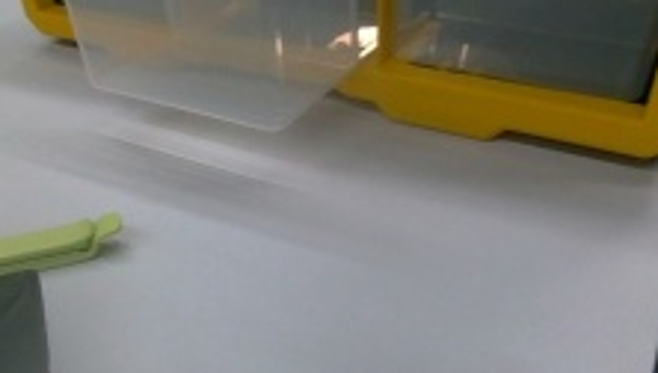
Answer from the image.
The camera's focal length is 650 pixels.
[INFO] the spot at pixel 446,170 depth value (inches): 11
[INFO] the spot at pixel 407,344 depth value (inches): 8
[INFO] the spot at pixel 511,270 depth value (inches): 9
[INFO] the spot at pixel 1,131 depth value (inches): 13
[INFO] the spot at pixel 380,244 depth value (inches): 9
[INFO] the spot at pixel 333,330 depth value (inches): 8
